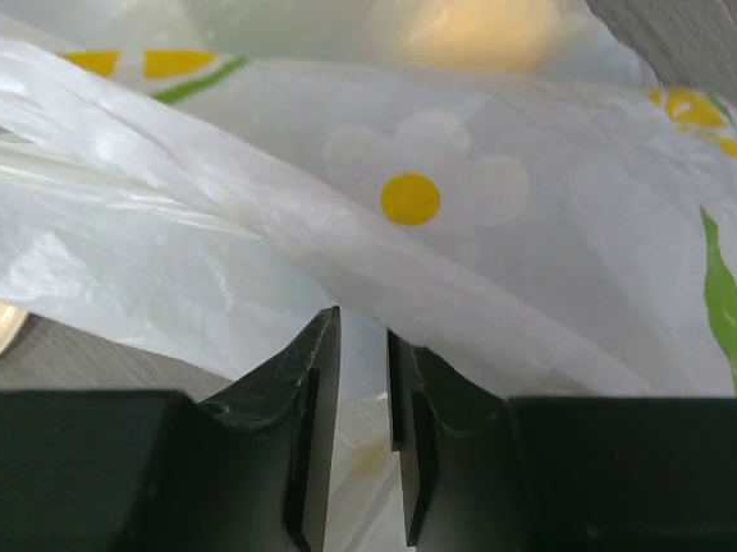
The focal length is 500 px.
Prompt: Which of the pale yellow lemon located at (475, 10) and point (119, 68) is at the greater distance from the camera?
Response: the pale yellow lemon located at (475, 10)

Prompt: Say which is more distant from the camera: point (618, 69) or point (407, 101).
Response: point (618, 69)

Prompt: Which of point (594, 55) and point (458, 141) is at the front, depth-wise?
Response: point (458, 141)

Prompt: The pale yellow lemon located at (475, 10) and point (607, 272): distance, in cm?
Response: 10.7 cm

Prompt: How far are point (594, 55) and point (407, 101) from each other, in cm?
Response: 11.5 cm

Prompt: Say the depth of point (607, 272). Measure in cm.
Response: 16.3 cm

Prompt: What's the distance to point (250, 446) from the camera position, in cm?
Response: 5.0 cm

